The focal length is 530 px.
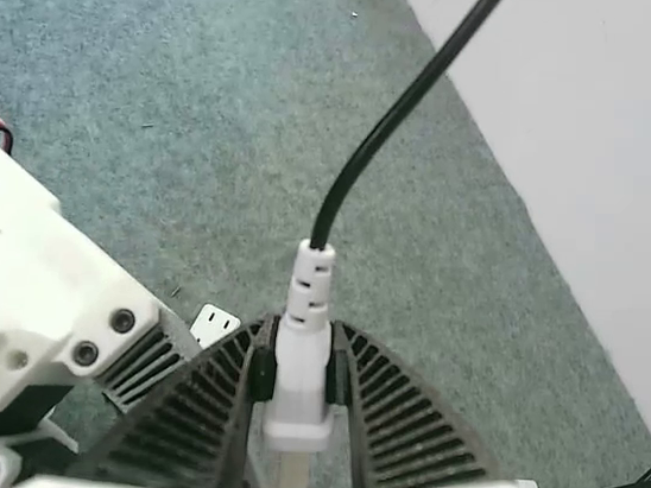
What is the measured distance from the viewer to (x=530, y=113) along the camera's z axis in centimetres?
59.1

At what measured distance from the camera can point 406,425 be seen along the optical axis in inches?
3.83

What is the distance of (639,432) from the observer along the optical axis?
1.662 feet

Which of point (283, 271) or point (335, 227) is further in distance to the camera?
point (335, 227)

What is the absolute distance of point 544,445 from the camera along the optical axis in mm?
460

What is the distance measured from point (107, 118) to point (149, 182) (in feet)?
0.237

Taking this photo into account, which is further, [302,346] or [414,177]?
[414,177]

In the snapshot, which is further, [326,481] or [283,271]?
[283,271]

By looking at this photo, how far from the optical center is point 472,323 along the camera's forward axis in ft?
1.634

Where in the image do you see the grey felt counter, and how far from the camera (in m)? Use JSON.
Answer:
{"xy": [128, 67], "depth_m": 0.502}

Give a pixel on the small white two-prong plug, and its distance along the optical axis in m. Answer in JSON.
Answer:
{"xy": [296, 398], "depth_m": 0.125}

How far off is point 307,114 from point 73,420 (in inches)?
13.92

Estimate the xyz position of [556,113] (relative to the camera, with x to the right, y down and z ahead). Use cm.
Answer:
(24.6, -13.9, 56.2)

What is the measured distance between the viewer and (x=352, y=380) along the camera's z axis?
113 millimetres

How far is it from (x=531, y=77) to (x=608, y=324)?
0.906ft

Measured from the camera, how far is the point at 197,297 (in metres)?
0.413

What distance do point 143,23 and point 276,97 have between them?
0.486 feet

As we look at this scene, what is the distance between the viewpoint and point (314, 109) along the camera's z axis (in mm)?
564

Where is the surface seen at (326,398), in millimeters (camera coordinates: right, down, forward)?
(0, 36, 126)
